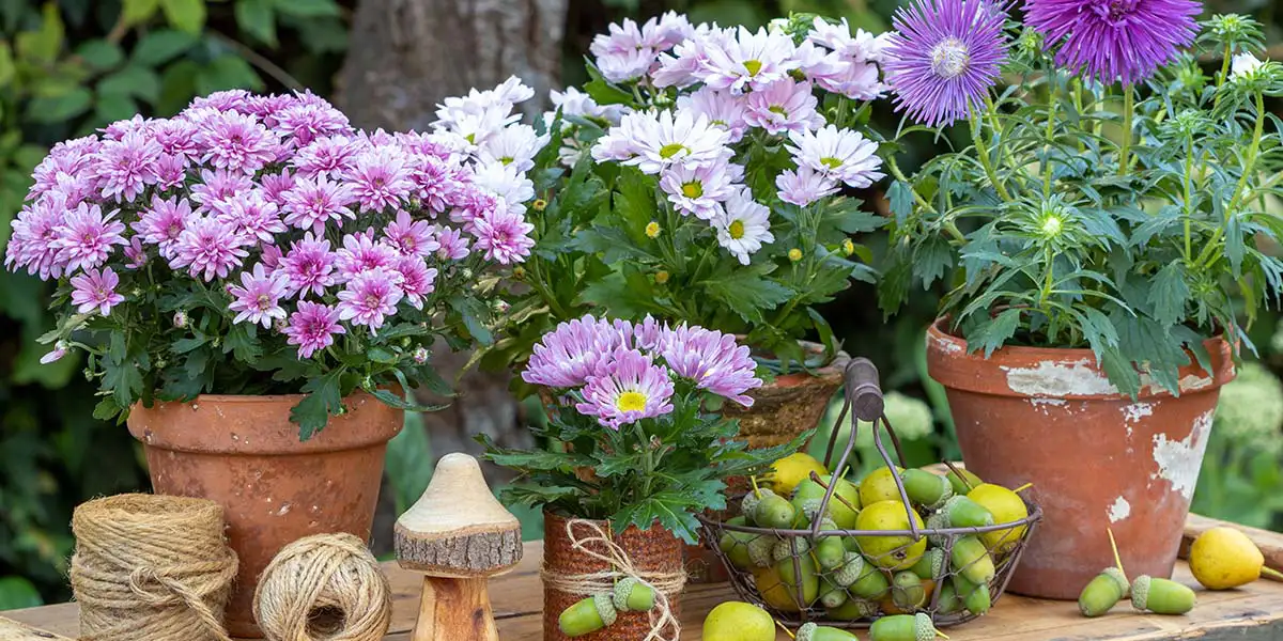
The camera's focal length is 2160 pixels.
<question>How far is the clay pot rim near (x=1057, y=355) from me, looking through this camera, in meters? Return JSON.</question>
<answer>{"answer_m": 1.185}</answer>
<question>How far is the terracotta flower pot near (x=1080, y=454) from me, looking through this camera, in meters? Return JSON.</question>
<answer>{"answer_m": 1.201}</answer>
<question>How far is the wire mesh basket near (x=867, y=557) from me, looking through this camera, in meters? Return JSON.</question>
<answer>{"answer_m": 1.122}</answer>
